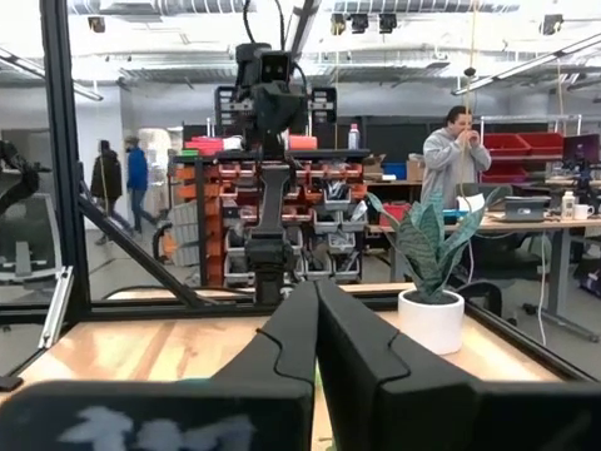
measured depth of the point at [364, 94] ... 483 centimetres
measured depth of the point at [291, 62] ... 60 centimetres
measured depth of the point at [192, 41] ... 444 centimetres
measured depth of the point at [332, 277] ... 234 centimetres
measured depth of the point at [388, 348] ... 7 centimetres
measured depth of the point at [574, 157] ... 395 centimetres
